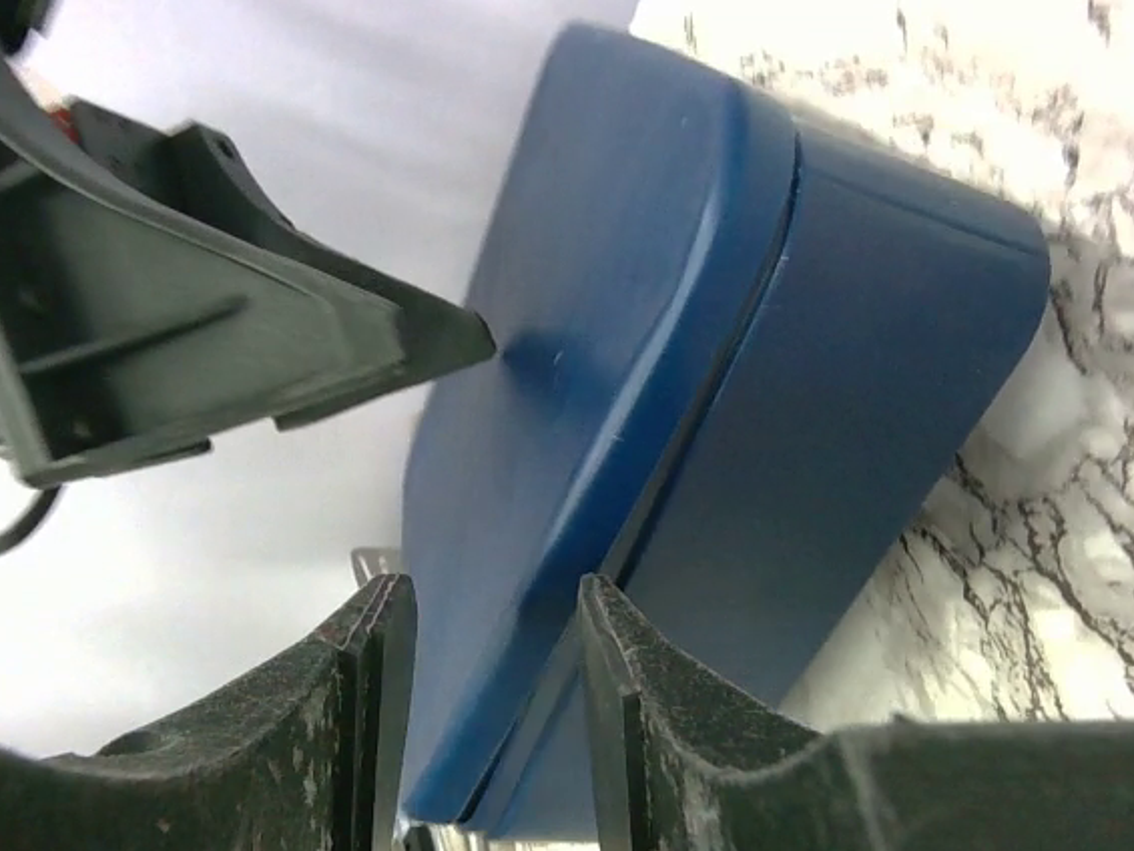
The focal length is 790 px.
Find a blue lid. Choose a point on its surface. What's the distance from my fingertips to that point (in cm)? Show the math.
Where the fingertips would meet: pixel (495, 590), depth: about 14.9 cm
Blue lid: pixel (633, 239), depth: about 15.1 cm
Forward = object depth - fingertip depth = 15.1 - 14.9 = 0.2 cm
Right of the fingertips: about 2.6 cm
Down from the fingertips: about -6.7 cm
Straight-line distance = sqrt(forward^2 + right^2 + down^2) = sqrt(0.2^2 + 2.6^2 + (-6.7)^2) = 7.2 cm
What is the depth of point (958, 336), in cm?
13.9
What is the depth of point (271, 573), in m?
0.566
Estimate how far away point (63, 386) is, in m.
0.170
